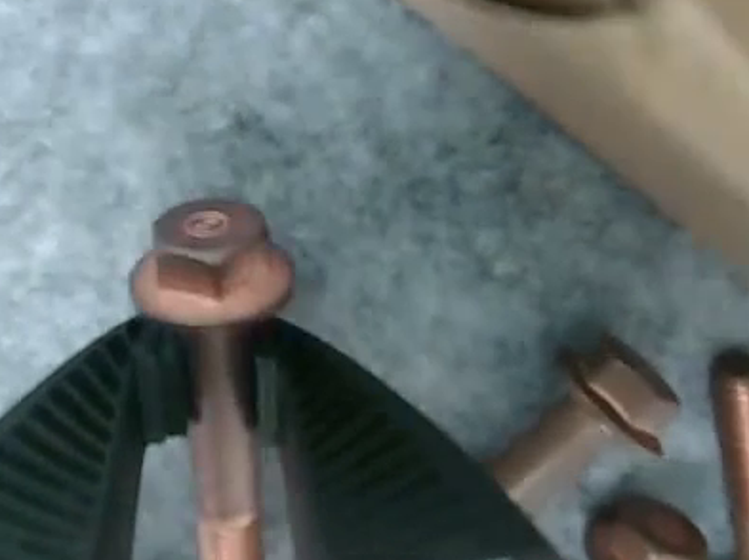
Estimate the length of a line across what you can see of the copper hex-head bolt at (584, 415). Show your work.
Actual size ~ 2.9 cm
Opposite edges: (498, 455), (662, 380)
Size in the image = sqrt((662 - 498)**2 + (455 - 380)**2) = 180 px
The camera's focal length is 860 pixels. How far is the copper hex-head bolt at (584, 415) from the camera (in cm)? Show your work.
Distance = focal length * actual size / size in the image = 860 * 2.9 / 180 = 13.9 cm
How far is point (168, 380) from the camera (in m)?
0.114
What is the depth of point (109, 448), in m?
0.098
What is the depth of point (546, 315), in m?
0.137
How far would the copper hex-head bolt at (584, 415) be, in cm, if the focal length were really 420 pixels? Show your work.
Distance = focal length * actual size / size in the image = 420 * 2.9 / 180 = 6.8 cm
